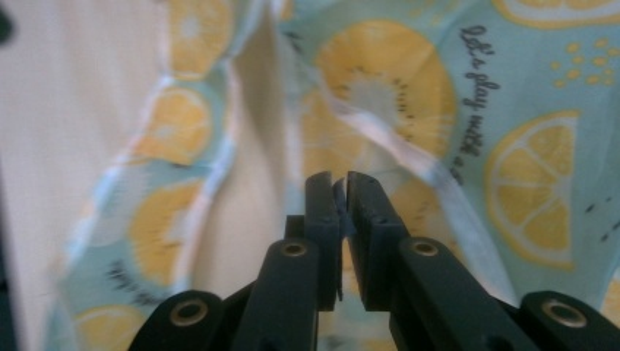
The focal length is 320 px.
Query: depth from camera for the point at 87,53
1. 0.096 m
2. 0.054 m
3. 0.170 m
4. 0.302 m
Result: 3
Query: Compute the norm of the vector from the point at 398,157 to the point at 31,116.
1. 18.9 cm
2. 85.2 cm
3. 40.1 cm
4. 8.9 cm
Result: 1
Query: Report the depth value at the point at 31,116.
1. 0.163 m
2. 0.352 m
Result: 1
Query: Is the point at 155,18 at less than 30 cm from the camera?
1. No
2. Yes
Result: 2
